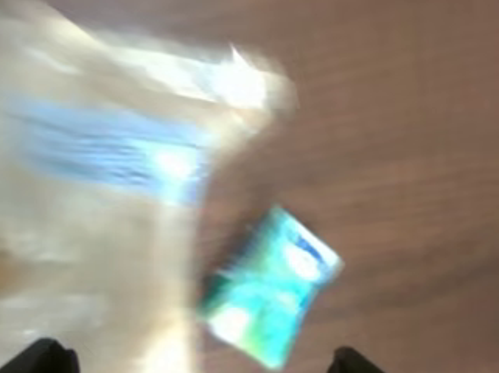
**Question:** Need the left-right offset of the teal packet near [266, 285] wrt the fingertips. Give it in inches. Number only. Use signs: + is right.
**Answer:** 1.5

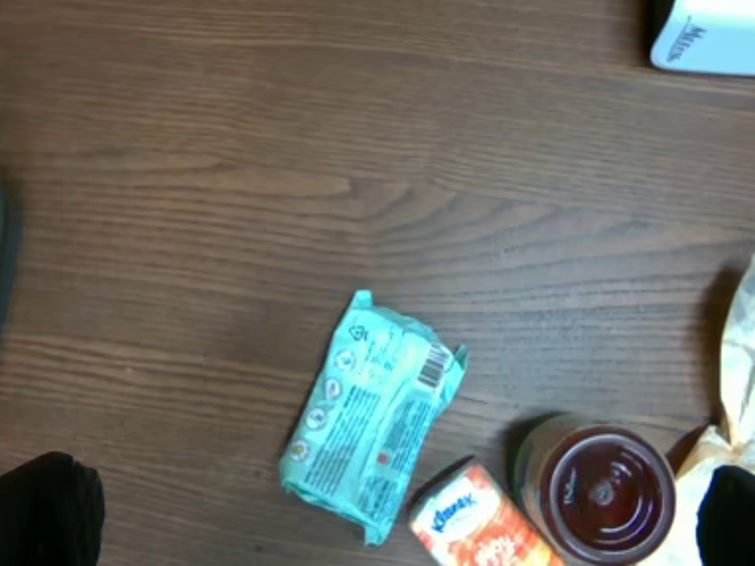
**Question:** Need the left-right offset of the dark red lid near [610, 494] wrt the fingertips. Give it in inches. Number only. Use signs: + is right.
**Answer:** 3.9

